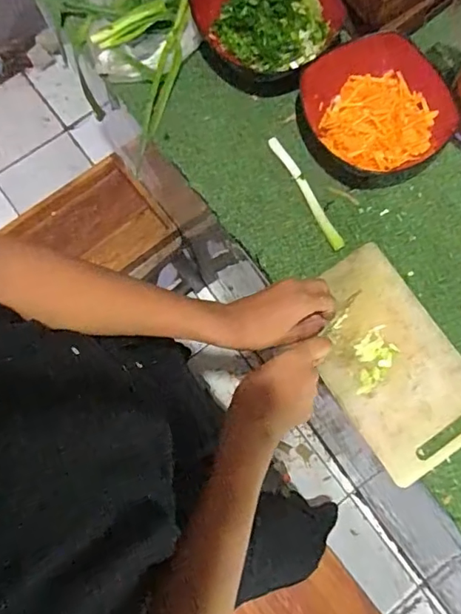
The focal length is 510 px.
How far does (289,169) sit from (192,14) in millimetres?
247

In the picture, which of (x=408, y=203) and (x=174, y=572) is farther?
(x=408, y=203)

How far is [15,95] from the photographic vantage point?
1888 millimetres

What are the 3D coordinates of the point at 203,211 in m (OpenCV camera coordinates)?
(-0.061, -0.228, 1.202)

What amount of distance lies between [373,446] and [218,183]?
14.65 inches

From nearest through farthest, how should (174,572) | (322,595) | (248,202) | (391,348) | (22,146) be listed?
(174,572), (391,348), (248,202), (322,595), (22,146)

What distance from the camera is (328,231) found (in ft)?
2.084

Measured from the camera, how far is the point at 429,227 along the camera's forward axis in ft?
2.086

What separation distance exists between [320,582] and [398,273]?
983 millimetres

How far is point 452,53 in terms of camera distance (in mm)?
691

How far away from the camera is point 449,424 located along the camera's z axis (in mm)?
574

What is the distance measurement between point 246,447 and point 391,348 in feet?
0.731

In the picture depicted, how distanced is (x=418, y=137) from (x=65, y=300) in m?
0.474

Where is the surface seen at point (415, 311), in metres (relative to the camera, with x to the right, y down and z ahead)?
(0.220, 0.005, 0.598)

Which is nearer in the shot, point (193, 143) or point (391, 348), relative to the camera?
point (391, 348)

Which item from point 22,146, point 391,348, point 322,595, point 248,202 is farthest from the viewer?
point 22,146

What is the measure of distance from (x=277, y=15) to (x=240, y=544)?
622 mm

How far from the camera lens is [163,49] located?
2.237ft

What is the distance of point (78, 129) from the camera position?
1.779 meters

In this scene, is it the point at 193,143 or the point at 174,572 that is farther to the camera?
the point at 193,143

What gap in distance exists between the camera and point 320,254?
630mm

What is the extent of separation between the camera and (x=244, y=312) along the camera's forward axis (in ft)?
1.722

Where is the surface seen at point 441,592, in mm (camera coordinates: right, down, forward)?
(599, 805, 1460)
